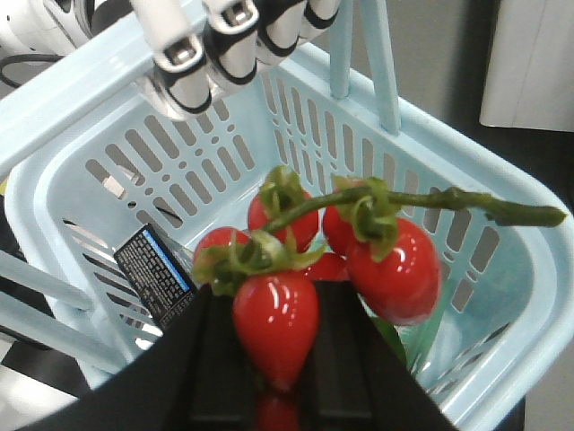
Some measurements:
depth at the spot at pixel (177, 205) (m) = 0.417
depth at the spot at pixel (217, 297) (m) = 0.101
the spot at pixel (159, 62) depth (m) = 0.166
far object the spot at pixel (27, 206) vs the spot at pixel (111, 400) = spot at pixel (27, 206)
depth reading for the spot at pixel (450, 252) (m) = 0.297
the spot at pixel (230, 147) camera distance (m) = 0.417
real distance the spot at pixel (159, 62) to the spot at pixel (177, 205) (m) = 0.263
